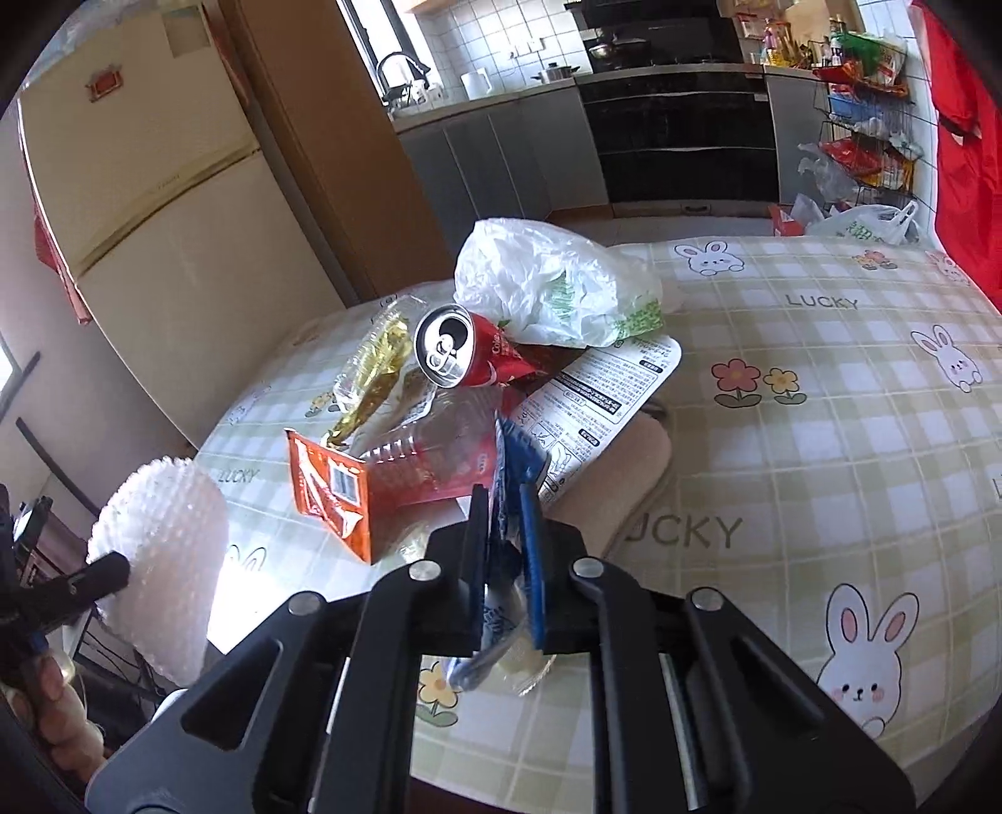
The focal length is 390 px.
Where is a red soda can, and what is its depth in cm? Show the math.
Pixel: (455, 358)
Edge pixels: (436, 384), (497, 327)
Apparent size = sqrt((497 - 436)**2 + (384 - 327)**2) = 83 px
Physical size ~ 5.5 cm
Distance = focal length * physical size / apparent size = 390 * 5.5 / 83 = 25.8 cm
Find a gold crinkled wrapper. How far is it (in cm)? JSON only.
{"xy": [375, 369], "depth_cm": 27.8}
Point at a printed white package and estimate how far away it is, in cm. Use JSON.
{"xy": [602, 387], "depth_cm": 23.6}
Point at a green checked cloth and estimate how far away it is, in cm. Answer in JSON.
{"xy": [813, 438], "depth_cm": 20.1}
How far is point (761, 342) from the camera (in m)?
0.278
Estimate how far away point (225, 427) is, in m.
0.500
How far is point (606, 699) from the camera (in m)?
0.045
